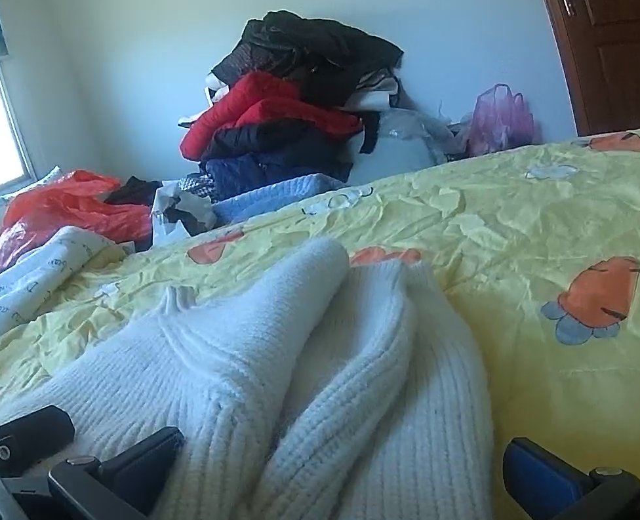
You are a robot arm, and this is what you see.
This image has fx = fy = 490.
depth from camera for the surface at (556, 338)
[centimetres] I'd estimate 21.8cm.
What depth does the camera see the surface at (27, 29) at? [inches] Estimated at 91.3in.
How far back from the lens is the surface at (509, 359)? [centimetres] It's 21.6cm away.
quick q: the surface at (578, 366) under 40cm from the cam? Yep
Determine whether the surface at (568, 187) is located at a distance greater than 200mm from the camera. Yep
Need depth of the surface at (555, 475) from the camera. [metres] Estimated at 0.085m.
